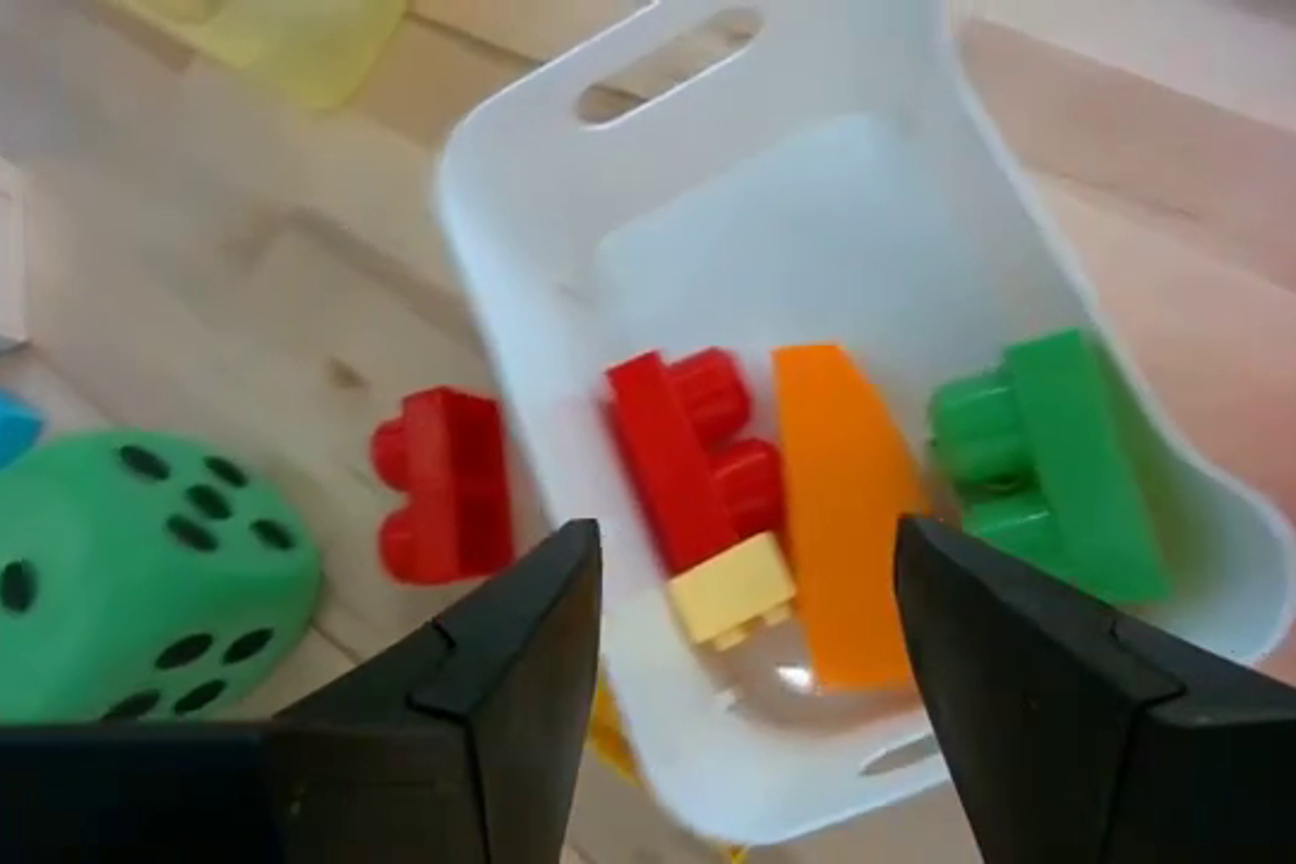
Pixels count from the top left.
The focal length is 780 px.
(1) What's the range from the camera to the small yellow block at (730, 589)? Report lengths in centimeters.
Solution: 21.5 cm.
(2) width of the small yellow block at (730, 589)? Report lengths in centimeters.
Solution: 2.1 cm.
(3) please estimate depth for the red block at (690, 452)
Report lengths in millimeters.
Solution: 227 mm.
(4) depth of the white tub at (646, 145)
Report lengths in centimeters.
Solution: 24.6 cm.
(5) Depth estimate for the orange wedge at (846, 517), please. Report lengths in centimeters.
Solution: 21.0 cm.
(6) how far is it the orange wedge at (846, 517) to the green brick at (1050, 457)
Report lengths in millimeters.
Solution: 54 mm.
